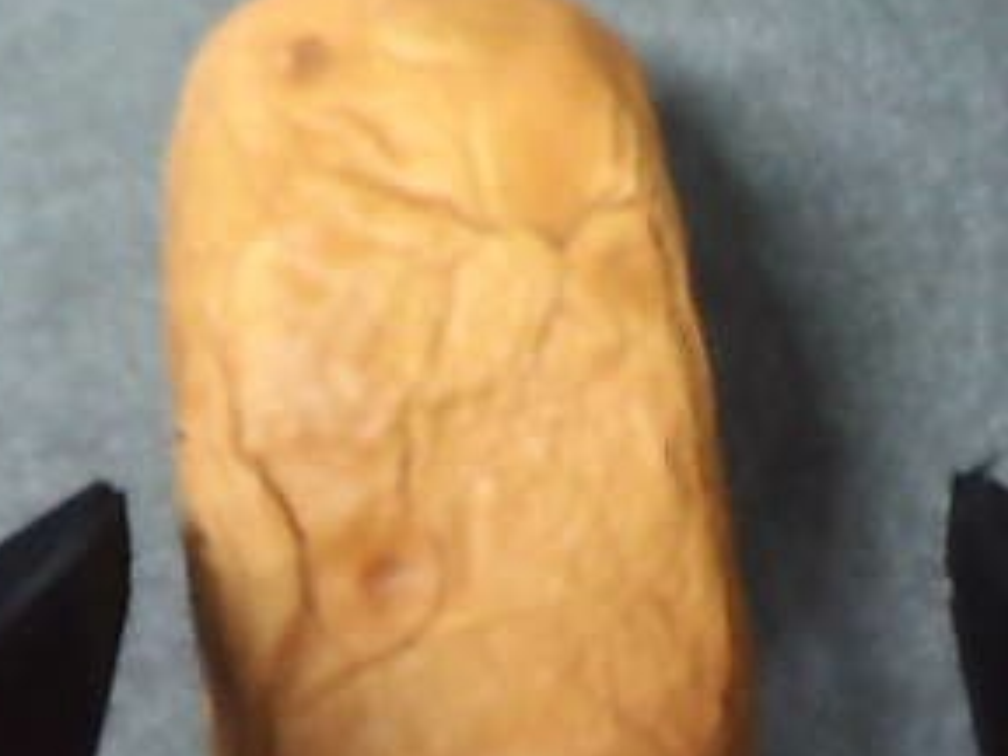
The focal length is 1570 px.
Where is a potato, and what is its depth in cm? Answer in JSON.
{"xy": [456, 474], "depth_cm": 12.0}
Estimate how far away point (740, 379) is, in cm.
16.8
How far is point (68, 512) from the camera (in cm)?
11.4
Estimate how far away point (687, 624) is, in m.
0.12
